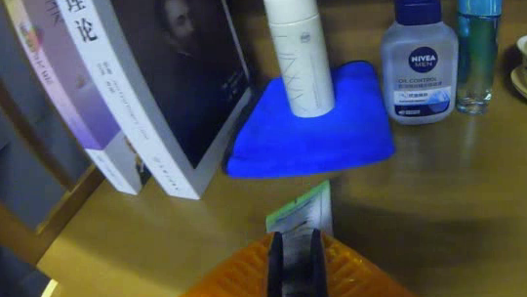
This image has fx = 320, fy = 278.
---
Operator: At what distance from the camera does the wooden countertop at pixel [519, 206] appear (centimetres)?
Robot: Approximately 16.5cm
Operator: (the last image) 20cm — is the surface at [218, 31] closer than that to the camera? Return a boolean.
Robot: False
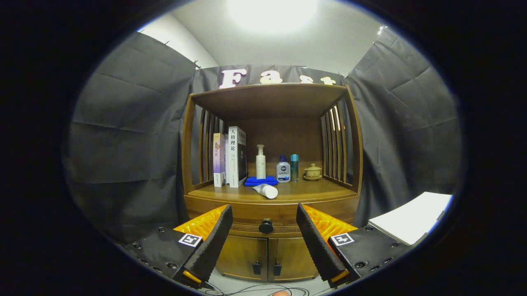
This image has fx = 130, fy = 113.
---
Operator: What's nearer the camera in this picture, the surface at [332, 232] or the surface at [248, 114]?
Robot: The surface at [332, 232]
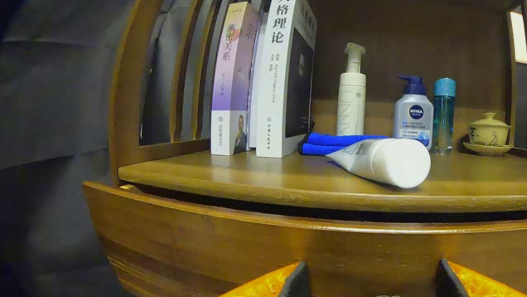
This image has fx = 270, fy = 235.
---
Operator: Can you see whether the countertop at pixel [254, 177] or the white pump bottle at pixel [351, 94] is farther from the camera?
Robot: The white pump bottle
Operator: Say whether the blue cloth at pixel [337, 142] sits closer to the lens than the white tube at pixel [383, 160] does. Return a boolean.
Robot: False
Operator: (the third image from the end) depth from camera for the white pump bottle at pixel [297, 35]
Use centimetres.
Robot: Approximately 23.7cm
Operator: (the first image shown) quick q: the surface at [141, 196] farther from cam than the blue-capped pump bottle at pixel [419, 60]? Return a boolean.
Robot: True
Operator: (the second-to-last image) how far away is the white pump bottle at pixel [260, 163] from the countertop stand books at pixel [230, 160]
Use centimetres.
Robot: Approximately 14.9cm
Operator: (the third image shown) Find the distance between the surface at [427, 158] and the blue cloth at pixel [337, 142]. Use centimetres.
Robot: Approximately 18.7cm
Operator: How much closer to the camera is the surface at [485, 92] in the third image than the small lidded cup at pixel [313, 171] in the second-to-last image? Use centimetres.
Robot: 19.9cm
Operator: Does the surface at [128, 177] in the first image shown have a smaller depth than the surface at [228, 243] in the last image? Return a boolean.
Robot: False
